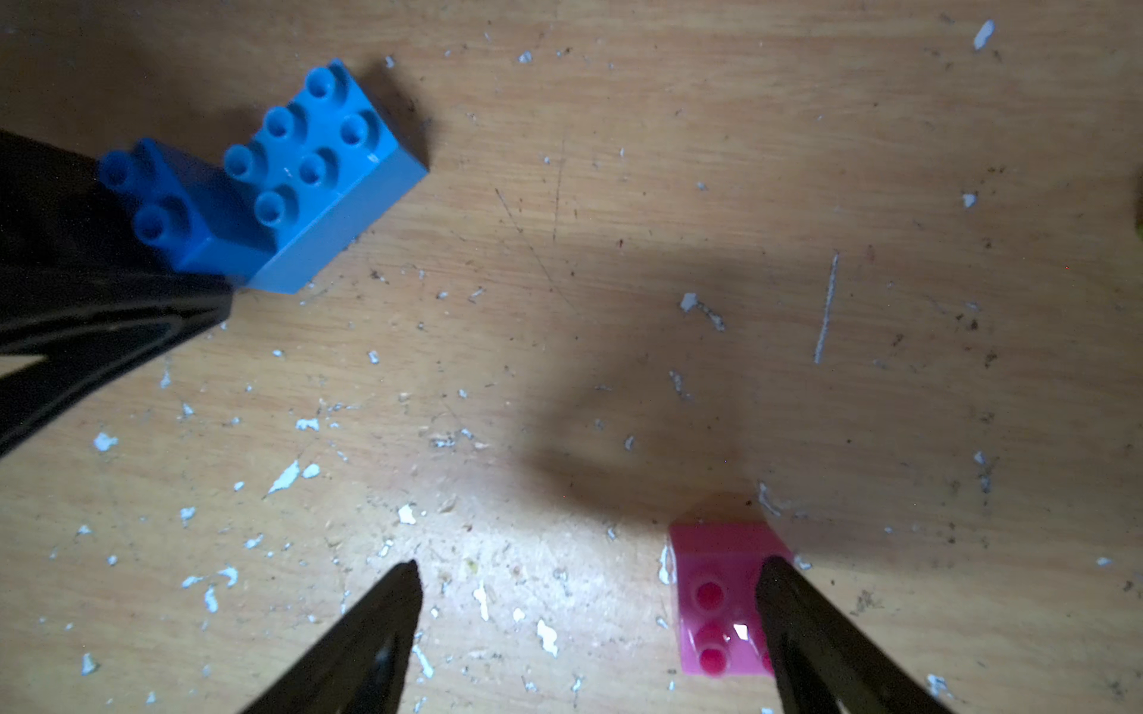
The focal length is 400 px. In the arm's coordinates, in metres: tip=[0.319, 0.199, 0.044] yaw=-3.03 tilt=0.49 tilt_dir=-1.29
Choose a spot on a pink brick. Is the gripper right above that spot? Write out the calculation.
Pink brick: pixel (723, 592)
Going straight down, the gripper lands at: (588, 521)
Gap right in the picture ≈ 0.036 m
Gap up in the picture ≈ -0.007 m
Picture right, in the arm's axes = (cos(yaw), sin(yaw)) = (cos(-3.03), sin(-3.03)) = (-0.994, -0.111)
Picture up, in the arm's axes = (-sin(yaw), cos(yaw)) = (0.111, -0.994)
Move = gap right × picture right + gap up × picture up = 0.036 × (-0.994, -0.111) + (-0.007) × (0.111, -0.994) = (-0.037, 0.003) m
Target = tip + move = (0.319, 0.199) + (-0.037, 0.003) = (0.282, 0.202) m
Distance to move = √((-0.037)² + 0.003²) = 0.037 m
Lined up (within 0.02 m)? 0.037 ≥ 0.02, so no
